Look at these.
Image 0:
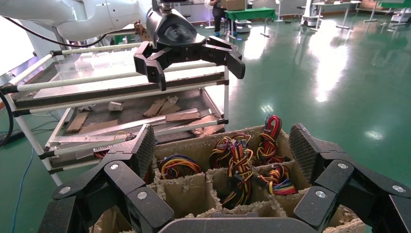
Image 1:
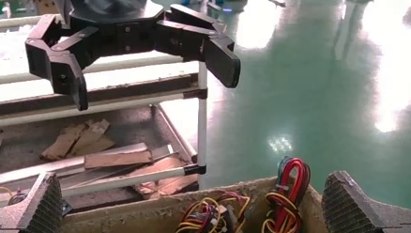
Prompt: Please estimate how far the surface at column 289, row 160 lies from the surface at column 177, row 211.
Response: 0.15 m

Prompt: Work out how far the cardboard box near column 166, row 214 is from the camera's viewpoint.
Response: 0.47 m

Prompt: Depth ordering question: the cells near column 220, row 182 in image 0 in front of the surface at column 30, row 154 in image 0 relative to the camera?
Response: yes

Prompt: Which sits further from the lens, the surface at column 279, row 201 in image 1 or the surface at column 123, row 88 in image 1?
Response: the surface at column 123, row 88 in image 1

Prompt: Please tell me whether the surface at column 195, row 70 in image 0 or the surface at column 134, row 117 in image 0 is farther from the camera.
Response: the surface at column 134, row 117 in image 0

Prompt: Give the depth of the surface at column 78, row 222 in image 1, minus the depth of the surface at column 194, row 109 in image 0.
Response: -1.20 m

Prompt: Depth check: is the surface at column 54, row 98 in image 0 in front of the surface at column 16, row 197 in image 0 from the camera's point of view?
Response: yes

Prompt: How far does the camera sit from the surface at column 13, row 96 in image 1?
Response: 1.07 m

